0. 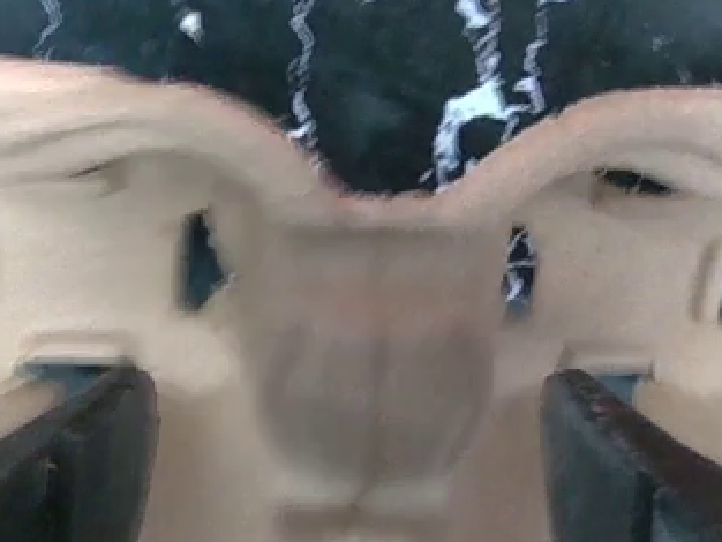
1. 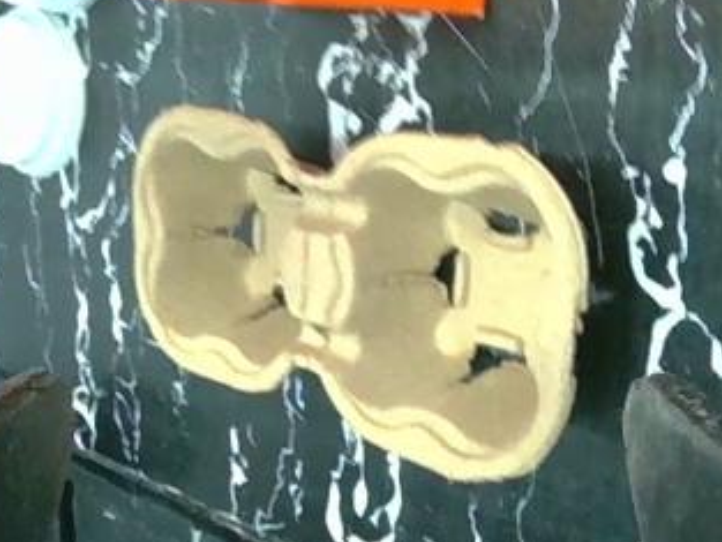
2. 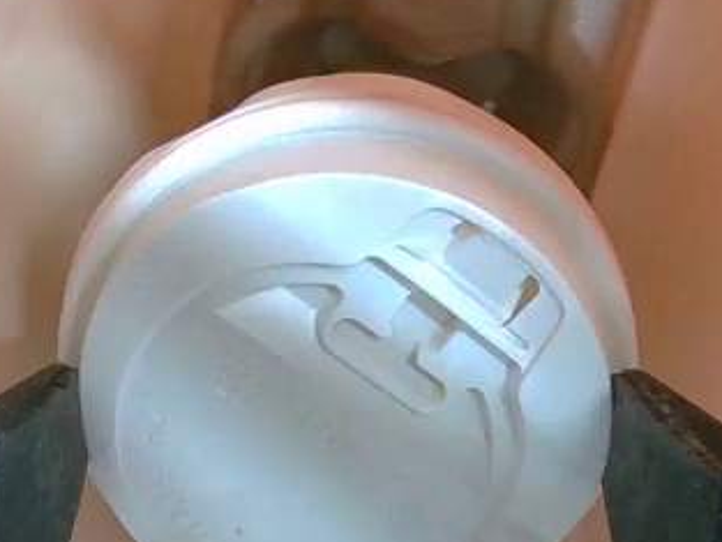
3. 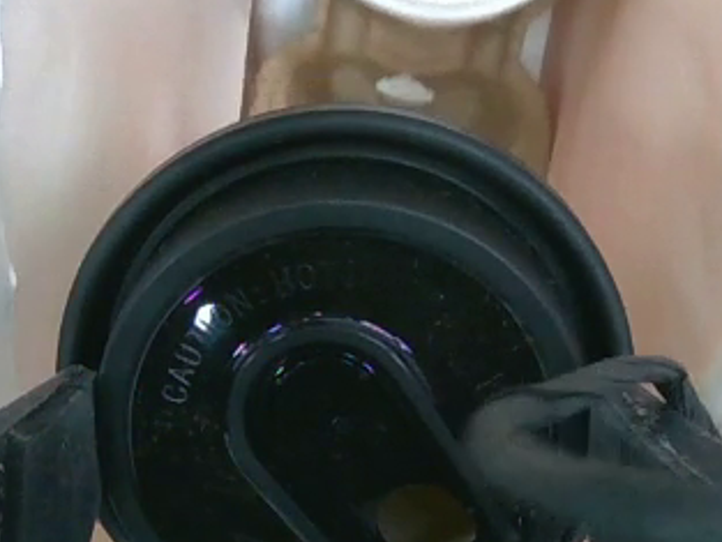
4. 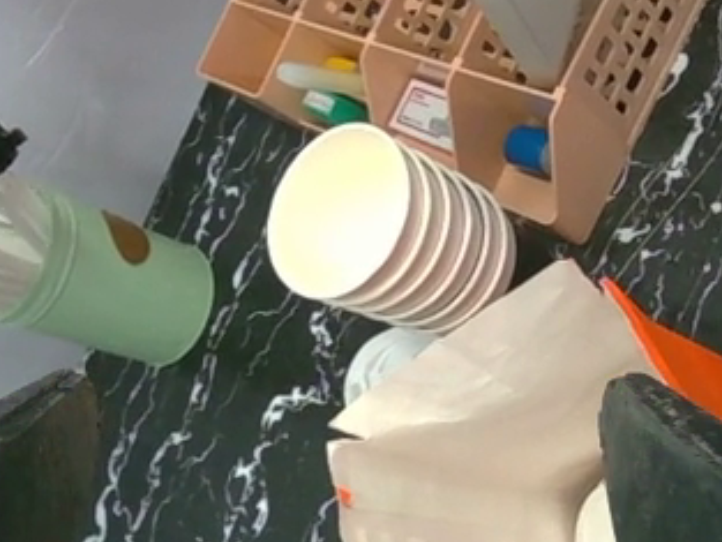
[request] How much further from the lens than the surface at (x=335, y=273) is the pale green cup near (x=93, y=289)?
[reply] 0.271 m
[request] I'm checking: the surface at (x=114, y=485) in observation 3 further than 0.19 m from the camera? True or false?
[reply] false
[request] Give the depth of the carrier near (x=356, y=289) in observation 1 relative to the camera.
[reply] 0.342 m
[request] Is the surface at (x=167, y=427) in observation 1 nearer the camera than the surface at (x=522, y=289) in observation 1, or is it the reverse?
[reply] the surface at (x=522, y=289) in observation 1
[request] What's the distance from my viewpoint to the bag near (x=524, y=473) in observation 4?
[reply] 0.411 m
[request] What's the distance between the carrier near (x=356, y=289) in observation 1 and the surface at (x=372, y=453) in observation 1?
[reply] 0.090 m
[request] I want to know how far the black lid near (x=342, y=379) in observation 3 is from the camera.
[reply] 0.141 m
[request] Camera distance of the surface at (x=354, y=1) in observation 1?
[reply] 0.307 m
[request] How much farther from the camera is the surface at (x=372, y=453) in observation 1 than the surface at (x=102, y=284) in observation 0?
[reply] 0.244 m
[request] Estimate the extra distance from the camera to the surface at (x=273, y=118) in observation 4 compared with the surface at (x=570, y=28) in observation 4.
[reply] 0.287 m
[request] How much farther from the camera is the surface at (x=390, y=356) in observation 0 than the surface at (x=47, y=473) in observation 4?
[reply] 0.021 m
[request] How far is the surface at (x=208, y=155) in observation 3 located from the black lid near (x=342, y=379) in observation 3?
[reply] 0.037 m
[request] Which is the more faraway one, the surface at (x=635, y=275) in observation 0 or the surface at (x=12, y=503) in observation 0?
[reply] the surface at (x=635, y=275) in observation 0
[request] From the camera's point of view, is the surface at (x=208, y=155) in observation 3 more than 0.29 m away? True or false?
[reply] false
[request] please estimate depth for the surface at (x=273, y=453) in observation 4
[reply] 0.734 m
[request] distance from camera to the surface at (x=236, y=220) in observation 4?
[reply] 0.831 m
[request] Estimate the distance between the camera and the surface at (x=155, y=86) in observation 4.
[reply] 0.922 m
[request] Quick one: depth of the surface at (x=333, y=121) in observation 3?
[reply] 0.143 m
